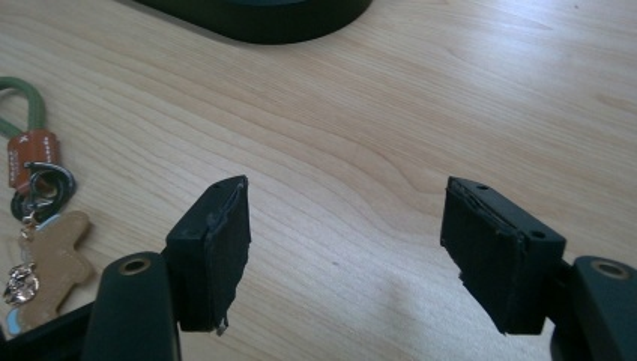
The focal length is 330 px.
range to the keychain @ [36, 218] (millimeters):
166
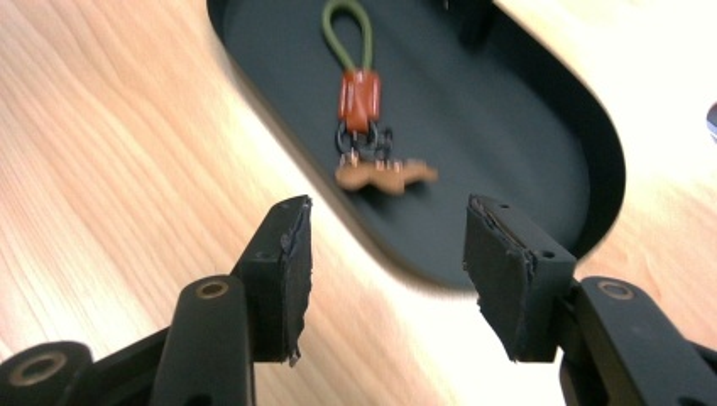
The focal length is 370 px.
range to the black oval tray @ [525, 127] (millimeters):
237
